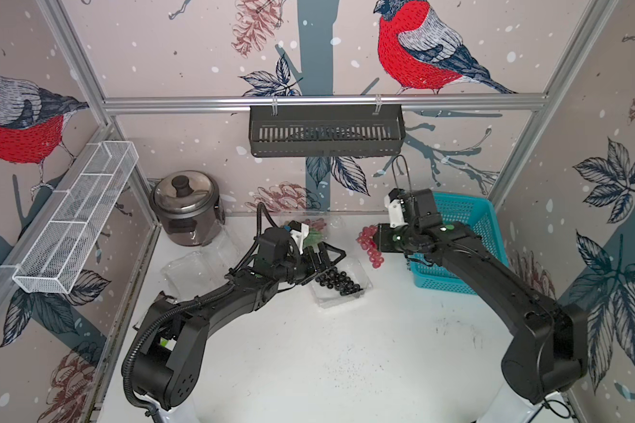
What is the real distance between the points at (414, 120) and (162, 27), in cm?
70.5
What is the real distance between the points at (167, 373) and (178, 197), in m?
0.676
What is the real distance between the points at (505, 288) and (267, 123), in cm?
71.4
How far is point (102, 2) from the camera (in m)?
0.784
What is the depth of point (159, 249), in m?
1.155
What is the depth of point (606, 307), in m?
0.756
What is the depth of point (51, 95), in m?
0.797
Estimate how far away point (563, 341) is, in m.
0.506
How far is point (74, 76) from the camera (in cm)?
86.5
